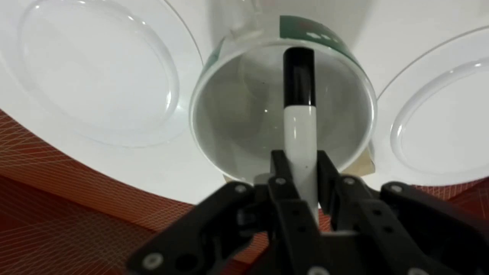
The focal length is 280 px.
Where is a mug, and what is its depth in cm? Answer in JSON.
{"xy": [238, 127], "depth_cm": 22.5}
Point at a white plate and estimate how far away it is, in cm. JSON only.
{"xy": [430, 148], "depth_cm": 29.6}
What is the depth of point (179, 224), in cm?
9.8
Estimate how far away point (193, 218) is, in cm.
10.1
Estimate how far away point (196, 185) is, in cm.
35.9
